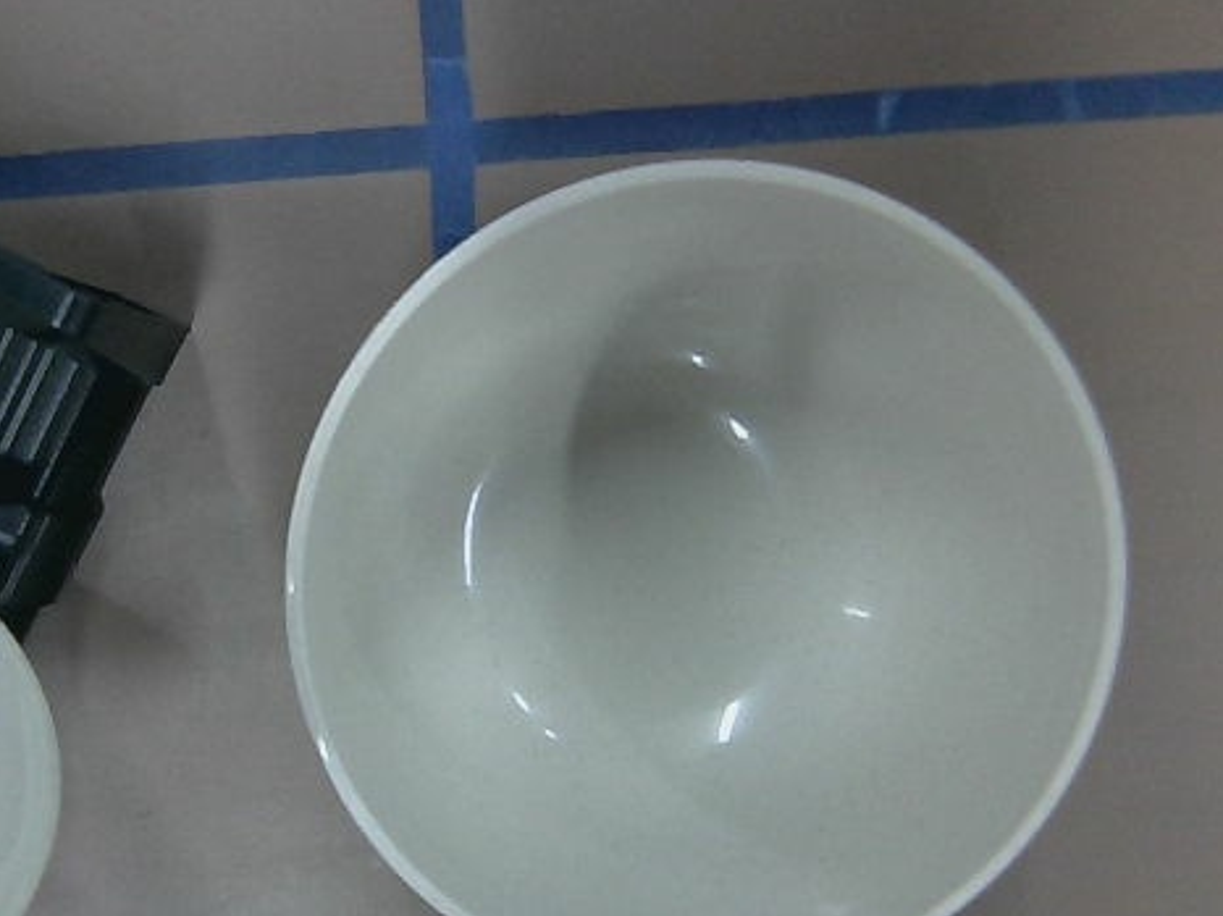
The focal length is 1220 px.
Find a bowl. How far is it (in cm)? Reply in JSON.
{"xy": [707, 573], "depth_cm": 28.8}
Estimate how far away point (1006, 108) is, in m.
0.273
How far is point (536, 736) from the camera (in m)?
0.279
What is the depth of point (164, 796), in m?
0.291
